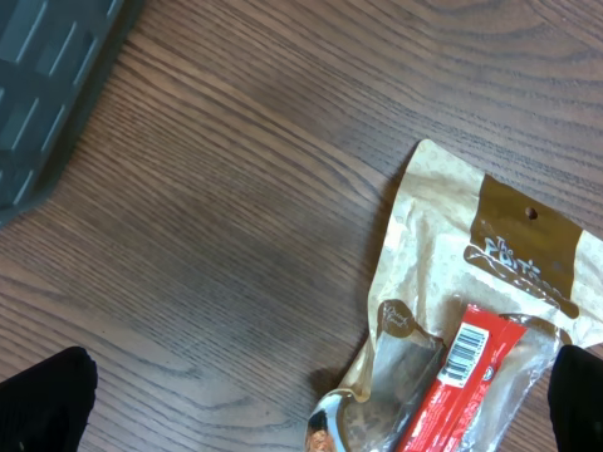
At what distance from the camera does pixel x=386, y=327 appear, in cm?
roughly 23.3 cm
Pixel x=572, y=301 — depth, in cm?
roughly 21.6 cm
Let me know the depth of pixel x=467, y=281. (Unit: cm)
roughly 21.5 cm
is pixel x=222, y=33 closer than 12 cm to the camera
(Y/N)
N
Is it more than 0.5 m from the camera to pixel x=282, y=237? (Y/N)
N
